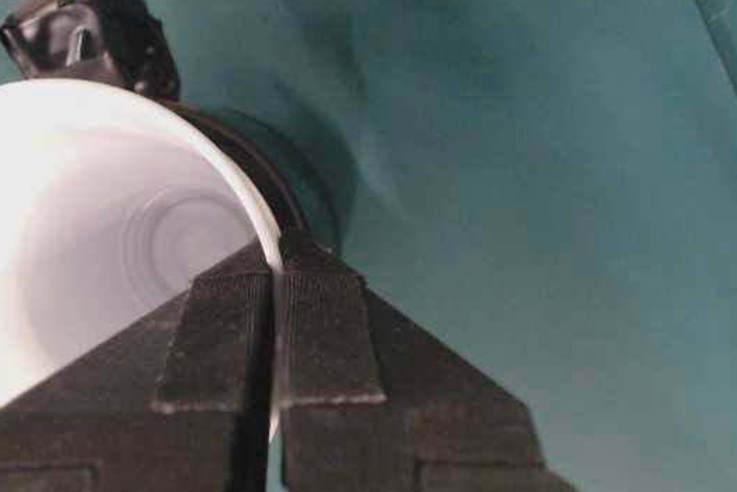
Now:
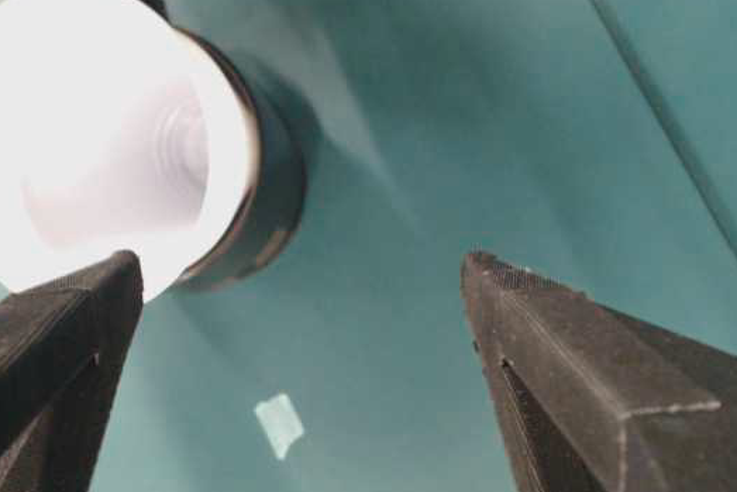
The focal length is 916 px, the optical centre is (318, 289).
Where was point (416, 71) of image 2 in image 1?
[481, 109]
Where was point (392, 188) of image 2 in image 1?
[448, 253]
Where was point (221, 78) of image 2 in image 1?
[263, 198]
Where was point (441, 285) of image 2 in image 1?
[505, 370]
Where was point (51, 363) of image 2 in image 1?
on the gripper
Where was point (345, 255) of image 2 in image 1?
hidden
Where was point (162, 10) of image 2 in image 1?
[160, 39]
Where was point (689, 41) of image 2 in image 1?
out of view
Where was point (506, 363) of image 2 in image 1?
on the gripper
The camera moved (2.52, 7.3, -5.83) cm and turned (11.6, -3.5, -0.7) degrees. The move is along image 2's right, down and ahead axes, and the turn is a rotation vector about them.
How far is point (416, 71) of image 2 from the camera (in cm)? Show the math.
In image 1: (481, 109)
Lens distortion: small
Corrected for the turn = (481, 109) rotated by (-11.6, 3.5, 0.7) degrees = (537, 298)
Disparity in y = 298 - 71 = 227 px
Pixels from centre = 298 - 289 = 9 px
Depth = (focal length × move down - pixels from centre × move ahead) / disparity = (916 × 7.3 - 9 × (-5.83)) / 227 = (6686.8 - (-52.47)) / 227 = 6739.27 / 227 = 29.7 cm
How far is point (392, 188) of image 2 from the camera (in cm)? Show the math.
In image 1: (448, 253)
Lens distortion: small
Corrected for the turn = (448, 253) rotated by (-11.6, 3.5, 0.7) degrees = (507, 442)
Disparity in y = 442 - 188 = 254 px
Pixels from centre = 442 - 289 = 153 px
Depth = (focal length × move down - pixels from centre × move ahead) / disparity = (916 × 7.3 - 153 × (-5.83)) / 254 = (6686.8 - (-891.99)) / 254 = 7578.79 / 254 = 29.8 cm
